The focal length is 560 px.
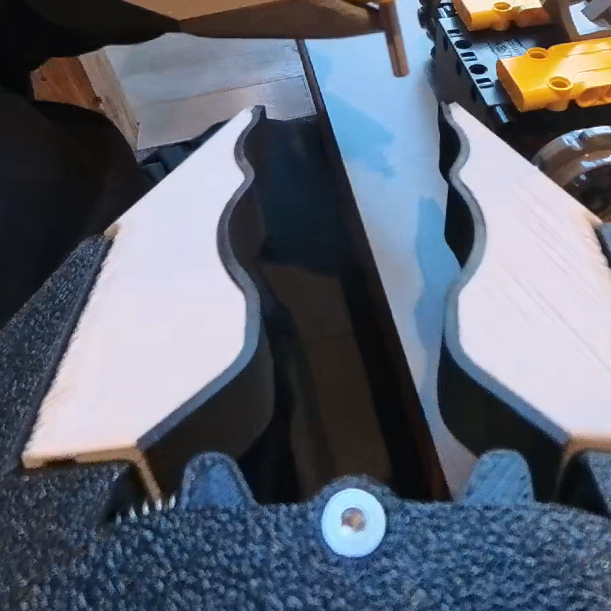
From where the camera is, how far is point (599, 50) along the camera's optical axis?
15.2 centimetres

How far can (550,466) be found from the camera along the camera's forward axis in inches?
2.69

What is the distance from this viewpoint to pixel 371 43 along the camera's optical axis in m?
0.237

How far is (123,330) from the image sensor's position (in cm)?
8.1

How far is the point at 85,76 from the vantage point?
3.189ft

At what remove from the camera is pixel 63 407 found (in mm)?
74

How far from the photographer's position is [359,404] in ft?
0.603

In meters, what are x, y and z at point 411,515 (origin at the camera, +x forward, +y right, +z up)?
(0.058, 0.010, -0.019)

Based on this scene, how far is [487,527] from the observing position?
2.23 inches

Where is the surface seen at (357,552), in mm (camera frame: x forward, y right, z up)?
(58, 5, -21)

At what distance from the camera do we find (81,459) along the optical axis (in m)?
0.070

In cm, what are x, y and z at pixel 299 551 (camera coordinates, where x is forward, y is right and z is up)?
(5.7, 0.0, -2.0)
